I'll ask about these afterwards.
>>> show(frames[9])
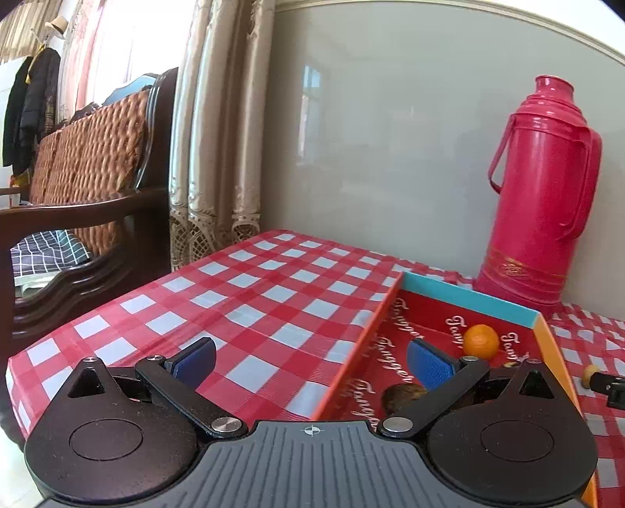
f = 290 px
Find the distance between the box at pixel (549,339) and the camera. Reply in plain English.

About 0.195 meters.

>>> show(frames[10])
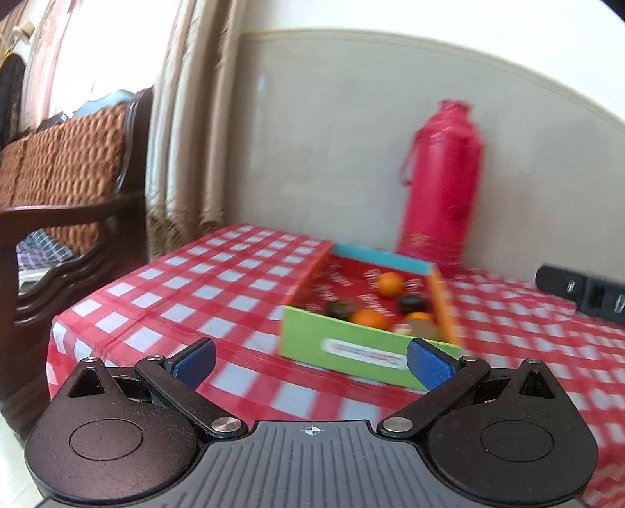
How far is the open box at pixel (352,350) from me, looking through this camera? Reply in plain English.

It's about 0.251 meters away.

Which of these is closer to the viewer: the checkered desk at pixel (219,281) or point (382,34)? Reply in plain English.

The checkered desk at pixel (219,281) is nearer the lens.

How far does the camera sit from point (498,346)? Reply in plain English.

Looks like 0.329 meters.

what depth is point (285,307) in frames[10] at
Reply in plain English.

Point (285,307) in frames[10] sits about 0.255 meters away.

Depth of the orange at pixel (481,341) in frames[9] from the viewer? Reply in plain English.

It's roughly 0.235 meters from the lens.

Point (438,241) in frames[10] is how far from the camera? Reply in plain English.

Depth: 0.518 meters.

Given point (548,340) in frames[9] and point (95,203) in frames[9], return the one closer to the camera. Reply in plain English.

It looks like point (548,340) in frames[9] is nearer.

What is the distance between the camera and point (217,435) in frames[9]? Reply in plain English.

Point (217,435) in frames[9] sits about 0.057 meters away.

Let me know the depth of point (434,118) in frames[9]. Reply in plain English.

Roughly 0.440 meters.

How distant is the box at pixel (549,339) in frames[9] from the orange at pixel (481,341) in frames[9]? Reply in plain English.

approx 0.070 meters

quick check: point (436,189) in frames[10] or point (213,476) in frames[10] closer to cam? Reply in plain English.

That would be point (213,476) in frames[10].

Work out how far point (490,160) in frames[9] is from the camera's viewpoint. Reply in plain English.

It's about 0.416 meters away.

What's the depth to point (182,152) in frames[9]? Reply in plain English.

Maybe 0.510 meters.

